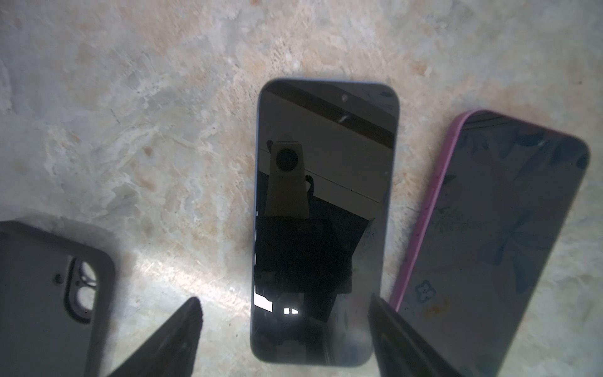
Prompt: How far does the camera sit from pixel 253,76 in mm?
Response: 113 millimetres.

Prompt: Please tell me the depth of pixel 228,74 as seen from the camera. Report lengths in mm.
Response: 113 millimetres.

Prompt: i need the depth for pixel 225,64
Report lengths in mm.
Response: 112 millimetres.

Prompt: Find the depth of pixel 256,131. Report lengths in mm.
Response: 116 millimetres.

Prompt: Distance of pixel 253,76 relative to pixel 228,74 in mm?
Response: 13 millimetres.

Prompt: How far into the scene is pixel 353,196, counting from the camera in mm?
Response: 111 millimetres.

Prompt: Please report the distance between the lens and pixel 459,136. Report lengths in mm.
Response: 107 millimetres.

